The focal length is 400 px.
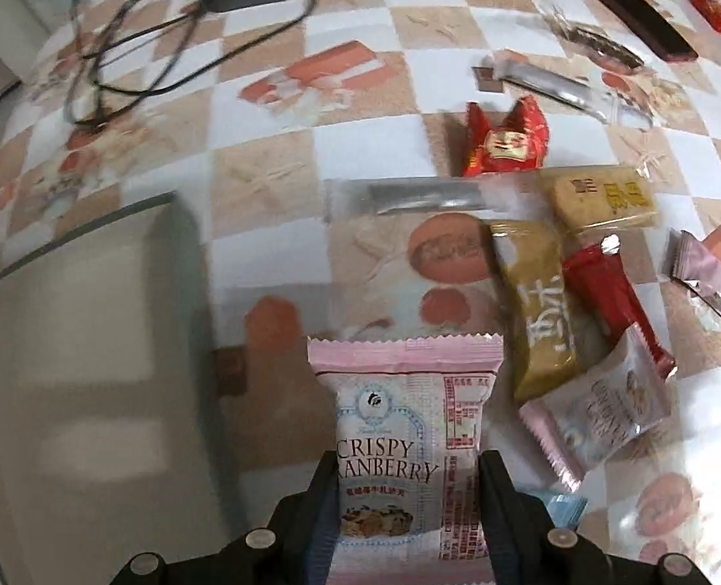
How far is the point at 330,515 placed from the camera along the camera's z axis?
0.090 m

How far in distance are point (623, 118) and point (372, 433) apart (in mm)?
281

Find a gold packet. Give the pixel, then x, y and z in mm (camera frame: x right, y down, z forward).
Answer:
[540, 309], at (90, 7, 189)

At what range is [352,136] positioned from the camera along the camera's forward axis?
0.230 meters

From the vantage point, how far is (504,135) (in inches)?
7.88

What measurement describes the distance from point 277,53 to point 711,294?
1.133 ft

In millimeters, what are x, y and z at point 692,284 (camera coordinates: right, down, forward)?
(210, -16, 194)

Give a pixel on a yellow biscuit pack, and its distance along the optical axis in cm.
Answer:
[605, 195], 19.9 cm

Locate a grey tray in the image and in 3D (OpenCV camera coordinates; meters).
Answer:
(87, 374), at (-0.168, 0.041, 0.200)

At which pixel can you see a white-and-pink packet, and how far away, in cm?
[598, 416], 17.0 cm

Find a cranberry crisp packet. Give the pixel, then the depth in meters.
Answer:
[403, 439], 0.105 meters

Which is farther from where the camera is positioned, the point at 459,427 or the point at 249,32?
the point at 249,32

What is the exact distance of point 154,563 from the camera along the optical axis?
62mm

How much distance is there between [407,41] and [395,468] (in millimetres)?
278

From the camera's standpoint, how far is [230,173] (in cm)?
22.9

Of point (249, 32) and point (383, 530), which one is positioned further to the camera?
point (249, 32)

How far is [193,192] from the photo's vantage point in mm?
228

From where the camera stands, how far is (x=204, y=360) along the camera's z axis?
201mm

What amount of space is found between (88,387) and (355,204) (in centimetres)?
19.1

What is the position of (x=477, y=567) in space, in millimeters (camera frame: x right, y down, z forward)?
(33, 81, 95)

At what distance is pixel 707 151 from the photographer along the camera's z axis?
222mm

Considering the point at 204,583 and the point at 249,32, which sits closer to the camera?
the point at 204,583

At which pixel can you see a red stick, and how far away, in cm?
(615, 302), 17.8 cm
